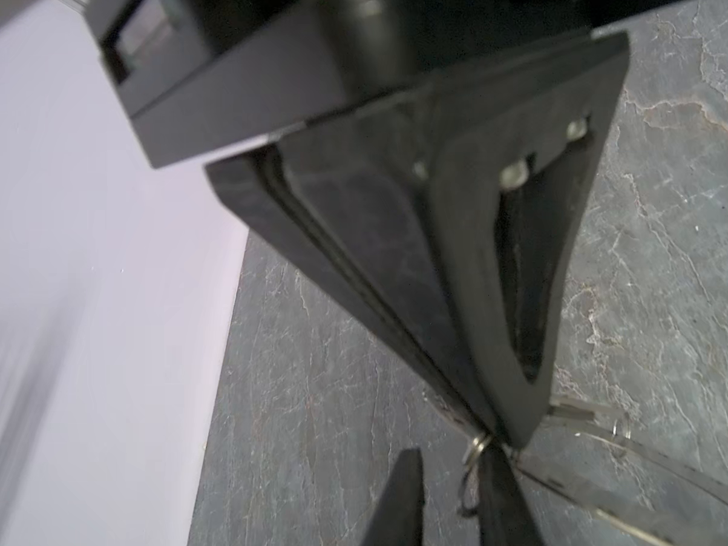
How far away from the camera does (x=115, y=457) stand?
1.831ft

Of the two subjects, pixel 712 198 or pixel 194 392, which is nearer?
pixel 712 198

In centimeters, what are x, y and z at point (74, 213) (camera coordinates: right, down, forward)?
(-35.3, -7.4, 58.9)

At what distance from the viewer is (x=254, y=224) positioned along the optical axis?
0.071 meters

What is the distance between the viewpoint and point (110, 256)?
1.979 ft

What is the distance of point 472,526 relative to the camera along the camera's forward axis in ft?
0.915

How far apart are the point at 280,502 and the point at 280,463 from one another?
33 millimetres

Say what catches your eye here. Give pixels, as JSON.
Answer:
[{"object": "small wire ring", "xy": [477, 445]}, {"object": "keyring", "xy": [702, 522]}]

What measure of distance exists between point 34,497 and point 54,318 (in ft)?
0.568

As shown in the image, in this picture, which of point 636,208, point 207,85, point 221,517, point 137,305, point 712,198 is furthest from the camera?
point 137,305

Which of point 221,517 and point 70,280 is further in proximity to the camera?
point 70,280

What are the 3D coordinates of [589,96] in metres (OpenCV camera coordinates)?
(0.036, -0.026, 0.058)

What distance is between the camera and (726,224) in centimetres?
20.2

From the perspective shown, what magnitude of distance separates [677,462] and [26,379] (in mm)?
618

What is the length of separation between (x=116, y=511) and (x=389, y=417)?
372 millimetres

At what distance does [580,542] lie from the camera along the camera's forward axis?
226 millimetres

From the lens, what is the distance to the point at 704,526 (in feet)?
0.601

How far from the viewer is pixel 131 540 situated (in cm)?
54.7
